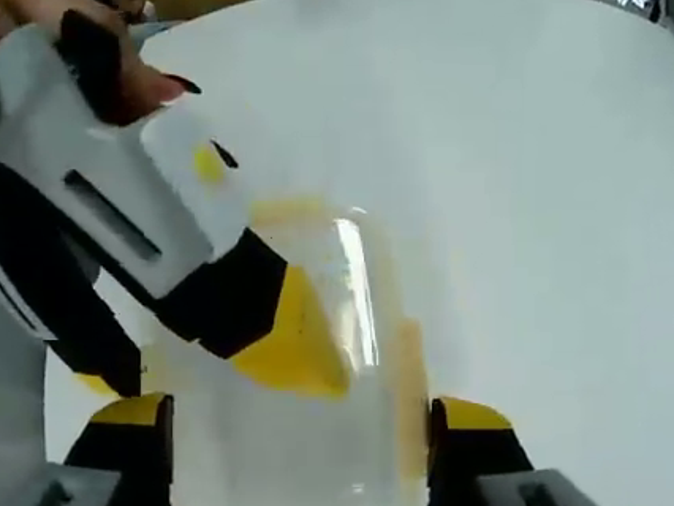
### Could you estimate how far the spot at [268, 103] is from the camera, in inches?
Depth: 11.1 inches.

### Could you estimate how far the spot at [480, 169] is from the camera, in inches?
Depth: 9.1 inches.

### Could you estimate how far the spot at [397, 135] is from the camera, in inches?
Depth: 9.9 inches.

### Could you estimate how far the spot at [355, 266] is from the camera, in inches?
Depth: 8.4 inches.

